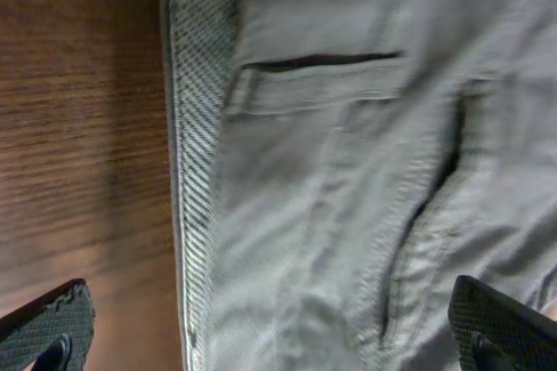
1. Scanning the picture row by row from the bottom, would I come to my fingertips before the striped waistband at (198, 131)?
Yes.
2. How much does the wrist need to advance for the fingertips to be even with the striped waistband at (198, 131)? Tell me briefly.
3.1 cm forward.
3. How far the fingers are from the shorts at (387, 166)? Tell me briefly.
8.8 cm, roughly.
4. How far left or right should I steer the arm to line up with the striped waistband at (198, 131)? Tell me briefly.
Maybe 2.1 cm to the left.
